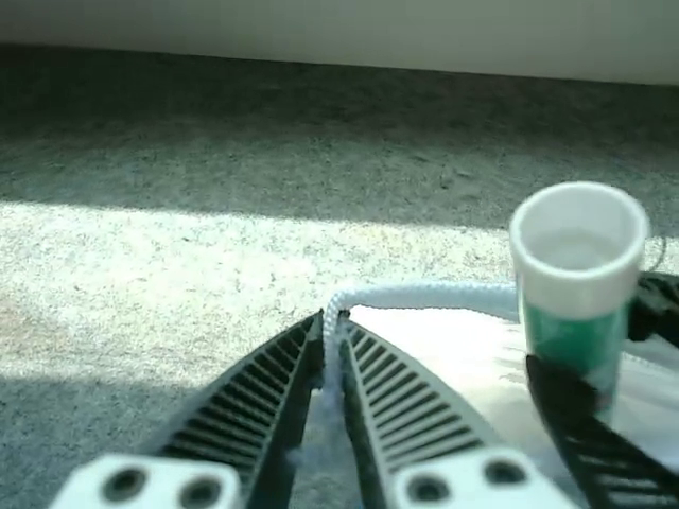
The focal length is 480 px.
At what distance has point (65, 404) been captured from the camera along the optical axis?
266mm

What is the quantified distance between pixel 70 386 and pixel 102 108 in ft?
0.710

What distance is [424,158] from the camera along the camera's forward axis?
37.1 cm

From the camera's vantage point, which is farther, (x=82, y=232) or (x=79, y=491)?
(x=82, y=232)

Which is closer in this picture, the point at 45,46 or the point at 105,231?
the point at 105,231

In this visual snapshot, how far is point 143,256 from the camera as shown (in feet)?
1.031

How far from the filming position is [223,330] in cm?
29.4

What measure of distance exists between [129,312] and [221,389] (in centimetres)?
22.1

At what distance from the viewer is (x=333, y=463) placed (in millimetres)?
262

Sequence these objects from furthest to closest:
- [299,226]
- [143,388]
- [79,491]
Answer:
[299,226]
[143,388]
[79,491]

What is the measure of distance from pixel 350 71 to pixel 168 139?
0.162 m

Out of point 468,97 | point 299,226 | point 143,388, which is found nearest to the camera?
point 143,388

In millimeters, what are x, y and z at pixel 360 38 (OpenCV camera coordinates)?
(13, -194, 406)

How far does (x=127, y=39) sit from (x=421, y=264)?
30.7cm

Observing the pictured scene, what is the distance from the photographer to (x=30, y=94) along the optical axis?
1.219 feet

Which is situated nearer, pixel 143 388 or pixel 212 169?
pixel 143 388

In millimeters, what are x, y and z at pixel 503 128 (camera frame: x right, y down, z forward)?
(130, -114, 392)

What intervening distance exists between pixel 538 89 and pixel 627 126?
3.15 inches

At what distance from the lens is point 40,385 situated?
0.270 meters

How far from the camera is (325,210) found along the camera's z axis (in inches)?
13.46

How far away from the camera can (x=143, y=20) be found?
0.401 metres

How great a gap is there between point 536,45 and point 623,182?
140mm

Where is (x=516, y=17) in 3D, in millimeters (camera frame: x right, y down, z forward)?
(142, -207, 398)
